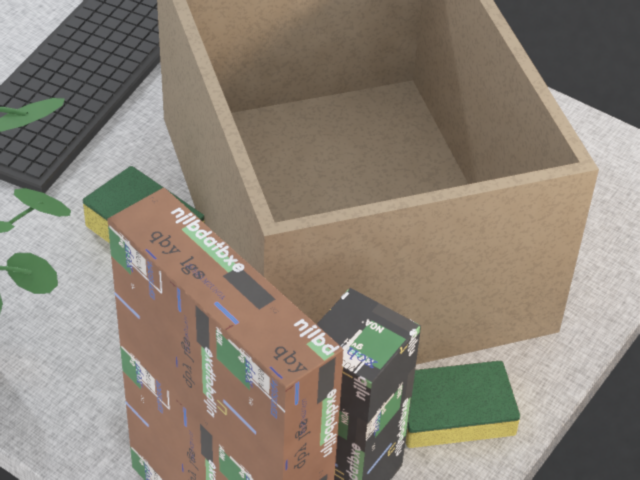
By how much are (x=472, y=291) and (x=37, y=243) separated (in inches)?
17.74

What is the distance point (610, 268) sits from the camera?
1.481 m

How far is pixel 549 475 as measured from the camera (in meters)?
2.405

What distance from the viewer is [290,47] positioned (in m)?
1.575

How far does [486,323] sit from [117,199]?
391 mm

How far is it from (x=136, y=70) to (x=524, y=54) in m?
0.487

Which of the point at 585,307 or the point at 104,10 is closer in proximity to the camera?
the point at 585,307

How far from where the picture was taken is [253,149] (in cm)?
157.8

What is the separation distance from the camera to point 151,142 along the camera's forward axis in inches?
62.35

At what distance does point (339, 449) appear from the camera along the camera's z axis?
1208 millimetres

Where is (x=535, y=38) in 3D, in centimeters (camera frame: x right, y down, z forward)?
(47.1, -44.0, 319.0)

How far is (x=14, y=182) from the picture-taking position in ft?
5.005

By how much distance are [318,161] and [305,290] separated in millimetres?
337

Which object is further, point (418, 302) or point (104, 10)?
point (104, 10)

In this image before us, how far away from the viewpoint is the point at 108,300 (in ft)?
4.682

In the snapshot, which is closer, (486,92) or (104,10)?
(486,92)

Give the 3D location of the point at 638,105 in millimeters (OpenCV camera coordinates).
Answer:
(665, -281, 3049)
